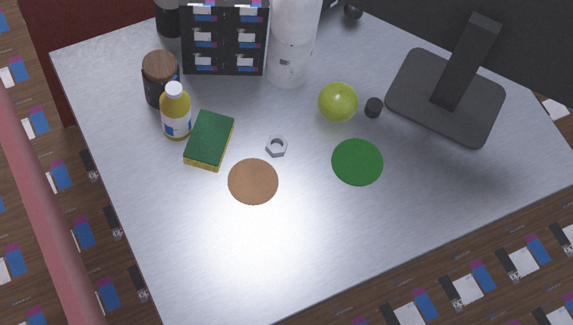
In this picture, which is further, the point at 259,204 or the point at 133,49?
the point at 133,49

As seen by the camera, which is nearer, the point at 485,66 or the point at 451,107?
the point at 485,66

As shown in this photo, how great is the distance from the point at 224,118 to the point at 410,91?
0.39 m

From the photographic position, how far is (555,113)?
2.51 m

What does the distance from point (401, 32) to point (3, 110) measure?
33.60 inches

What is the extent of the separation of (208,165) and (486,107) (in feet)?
1.90

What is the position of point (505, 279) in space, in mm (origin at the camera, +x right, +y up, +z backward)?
(643, -344, -2243)

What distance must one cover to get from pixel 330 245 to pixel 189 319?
28.8 cm

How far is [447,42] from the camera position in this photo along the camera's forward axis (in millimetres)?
1416

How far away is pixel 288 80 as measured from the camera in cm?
151.7

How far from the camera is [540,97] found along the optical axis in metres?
2.53

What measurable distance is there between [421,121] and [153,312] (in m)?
1.00

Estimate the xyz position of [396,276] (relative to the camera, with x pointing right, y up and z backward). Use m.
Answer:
(0.320, -0.330, -2.218)

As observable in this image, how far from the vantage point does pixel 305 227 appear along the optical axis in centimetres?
141.6

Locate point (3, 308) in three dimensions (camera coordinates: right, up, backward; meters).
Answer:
(-0.769, -0.396, -2.080)

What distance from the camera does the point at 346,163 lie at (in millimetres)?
1477

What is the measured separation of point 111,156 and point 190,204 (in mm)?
179

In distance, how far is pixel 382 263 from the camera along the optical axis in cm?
139.9

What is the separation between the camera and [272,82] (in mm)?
1543

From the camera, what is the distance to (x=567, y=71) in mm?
1329

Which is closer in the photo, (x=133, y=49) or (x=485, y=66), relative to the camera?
(x=485, y=66)
